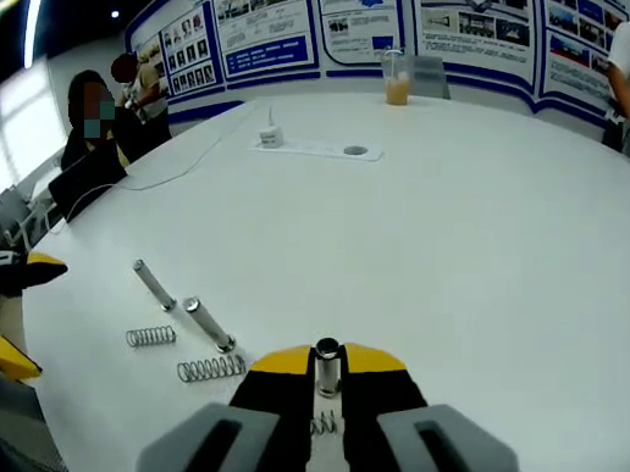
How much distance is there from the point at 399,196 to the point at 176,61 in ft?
12.176

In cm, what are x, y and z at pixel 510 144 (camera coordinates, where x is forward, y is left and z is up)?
(40.6, -41.8, 19.3)

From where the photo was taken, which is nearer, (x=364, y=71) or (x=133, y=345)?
(x=133, y=345)

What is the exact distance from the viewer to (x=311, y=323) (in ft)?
0.619

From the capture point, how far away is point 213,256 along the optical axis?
0.862ft

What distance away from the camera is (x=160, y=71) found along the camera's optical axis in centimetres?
269.5

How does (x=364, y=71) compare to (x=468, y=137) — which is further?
(x=364, y=71)

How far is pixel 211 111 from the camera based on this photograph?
2867 mm

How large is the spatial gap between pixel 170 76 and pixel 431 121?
3.756m

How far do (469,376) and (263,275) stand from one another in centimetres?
19.2

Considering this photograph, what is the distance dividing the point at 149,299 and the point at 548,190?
1.803ft

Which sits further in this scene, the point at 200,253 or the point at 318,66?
the point at 318,66

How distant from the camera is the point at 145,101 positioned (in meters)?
1.699

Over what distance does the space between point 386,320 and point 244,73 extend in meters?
2.867

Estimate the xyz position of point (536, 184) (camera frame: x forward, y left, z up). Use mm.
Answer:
(283, -344, 76)

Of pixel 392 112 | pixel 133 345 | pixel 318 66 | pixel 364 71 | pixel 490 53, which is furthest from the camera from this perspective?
pixel 318 66

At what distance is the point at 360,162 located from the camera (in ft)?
1.265

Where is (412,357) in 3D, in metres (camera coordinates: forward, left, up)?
(0.154, -0.065, -0.085)

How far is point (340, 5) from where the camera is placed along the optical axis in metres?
1.426

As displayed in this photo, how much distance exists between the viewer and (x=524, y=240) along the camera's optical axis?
0.210 meters

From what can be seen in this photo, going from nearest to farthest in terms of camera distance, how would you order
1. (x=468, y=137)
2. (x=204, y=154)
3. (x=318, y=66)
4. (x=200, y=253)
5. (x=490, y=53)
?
(x=200, y=253)
(x=468, y=137)
(x=204, y=154)
(x=490, y=53)
(x=318, y=66)

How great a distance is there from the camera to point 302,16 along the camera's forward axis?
1.609 metres

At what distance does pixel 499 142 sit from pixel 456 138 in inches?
4.33
